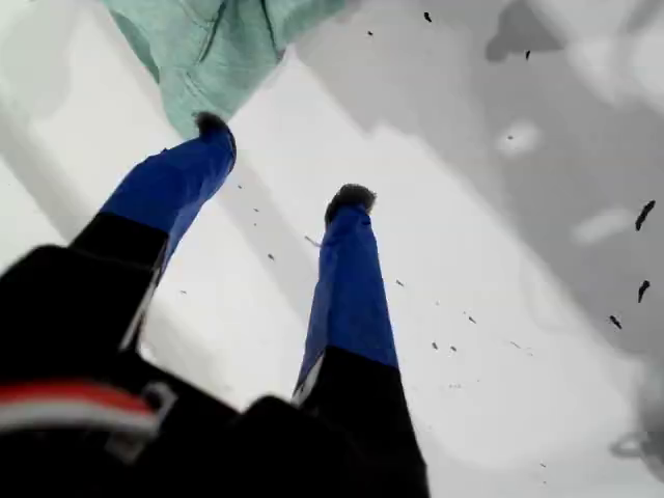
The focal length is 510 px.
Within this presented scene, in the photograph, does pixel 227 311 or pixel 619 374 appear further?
pixel 227 311

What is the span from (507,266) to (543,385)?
6.6 cm

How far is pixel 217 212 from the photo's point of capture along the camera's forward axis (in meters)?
0.285

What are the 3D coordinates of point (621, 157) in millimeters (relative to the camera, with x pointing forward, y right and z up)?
(165, 94, 30)

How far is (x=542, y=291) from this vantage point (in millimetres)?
209

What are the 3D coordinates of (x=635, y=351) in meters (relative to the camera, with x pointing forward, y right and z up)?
(0.202, 0.121, -0.040)

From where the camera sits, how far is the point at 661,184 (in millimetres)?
164

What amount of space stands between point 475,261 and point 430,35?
0.303 feet

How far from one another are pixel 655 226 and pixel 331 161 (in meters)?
0.125

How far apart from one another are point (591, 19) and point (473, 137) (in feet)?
0.168

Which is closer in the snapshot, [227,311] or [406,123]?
[406,123]

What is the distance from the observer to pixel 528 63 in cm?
16.6

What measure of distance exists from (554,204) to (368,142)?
7.5 cm

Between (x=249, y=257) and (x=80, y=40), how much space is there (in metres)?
0.140

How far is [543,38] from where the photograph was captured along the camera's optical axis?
0.529 ft

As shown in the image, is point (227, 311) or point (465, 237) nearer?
point (465, 237)

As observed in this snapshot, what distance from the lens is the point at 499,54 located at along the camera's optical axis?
0.170 meters

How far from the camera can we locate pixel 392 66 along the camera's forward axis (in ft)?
0.620

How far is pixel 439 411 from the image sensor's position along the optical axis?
0.913 feet

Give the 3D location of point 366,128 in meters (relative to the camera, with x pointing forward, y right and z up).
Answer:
(0.208, 0.015, 0.049)

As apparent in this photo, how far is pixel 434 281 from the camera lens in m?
0.233
